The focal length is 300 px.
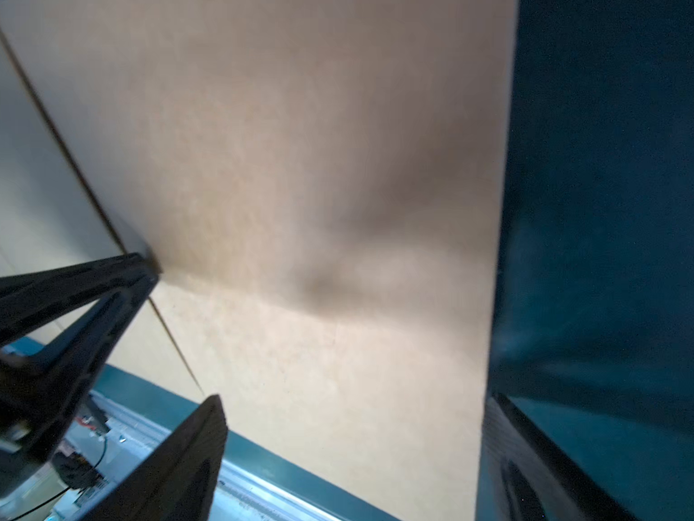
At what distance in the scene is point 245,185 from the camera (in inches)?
3.76

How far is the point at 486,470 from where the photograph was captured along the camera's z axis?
12.5 centimetres

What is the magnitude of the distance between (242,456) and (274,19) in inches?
10.73

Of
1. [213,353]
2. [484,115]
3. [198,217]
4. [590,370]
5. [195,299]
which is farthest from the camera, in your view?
[213,353]

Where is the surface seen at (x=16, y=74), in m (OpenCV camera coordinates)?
(-0.127, -0.066, 0.113)

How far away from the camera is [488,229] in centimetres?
7.6

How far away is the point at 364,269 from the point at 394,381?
0.159 ft

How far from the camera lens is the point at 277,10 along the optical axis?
0.07 meters

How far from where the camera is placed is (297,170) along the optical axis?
0.09 metres

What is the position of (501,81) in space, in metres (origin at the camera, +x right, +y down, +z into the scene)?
(0.031, -0.034, 0.059)

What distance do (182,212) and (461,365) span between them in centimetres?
11.3

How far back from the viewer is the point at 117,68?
0.09m

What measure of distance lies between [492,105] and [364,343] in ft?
0.27

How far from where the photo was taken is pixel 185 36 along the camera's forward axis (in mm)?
76

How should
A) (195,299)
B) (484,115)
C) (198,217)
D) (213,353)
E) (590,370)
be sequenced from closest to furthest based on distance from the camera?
(484,115)
(590,370)
(198,217)
(195,299)
(213,353)

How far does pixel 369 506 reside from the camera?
0.19 m

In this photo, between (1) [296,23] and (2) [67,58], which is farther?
(2) [67,58]

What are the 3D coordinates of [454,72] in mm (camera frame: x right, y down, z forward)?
(22, -36, 61)

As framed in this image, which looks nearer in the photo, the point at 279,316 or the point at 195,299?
the point at 279,316

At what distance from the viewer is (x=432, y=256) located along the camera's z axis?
3.38 inches

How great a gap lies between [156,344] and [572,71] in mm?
240

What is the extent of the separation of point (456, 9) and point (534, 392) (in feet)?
0.33

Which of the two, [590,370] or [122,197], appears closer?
[590,370]
